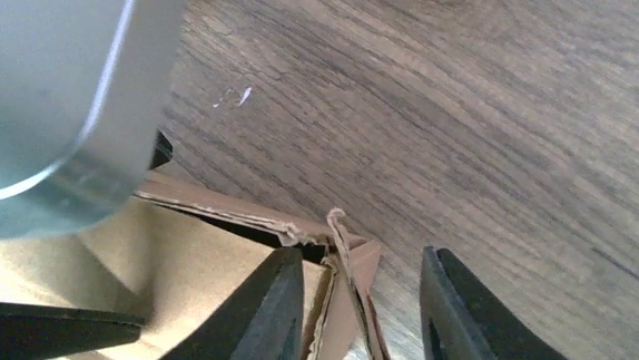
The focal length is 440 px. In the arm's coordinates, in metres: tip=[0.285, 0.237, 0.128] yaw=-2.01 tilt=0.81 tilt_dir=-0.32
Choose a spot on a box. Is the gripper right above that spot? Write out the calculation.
Box: at (149, 262)
Where the gripper would land: (390, 278)
Error right in the image ≈ -0.064 m
Error up in the image ≈ 0.003 m
Image right, in the arm's axes = (cos(yaw), sin(yaw)) = (cos(-2.01), sin(-2.01)) = (-0.425, -0.905)
Image up, in the arm's axes = (-sin(yaw), cos(yaw)) = (0.905, -0.425)
Move = error right × image right + error up × image up = -0.064 × (-0.425, -0.905) + 0.003 × (0.905, -0.425) = (0.030, 0.057) m
New position = tip + move = (0.285, 0.237) + (0.030, 0.057) = (0.315, 0.294) m
Distance to move = √(0.030² + 0.057²) = 0.064 m
Lined up (within 0.02 m)? 0.064 ≥ 0.02, so no
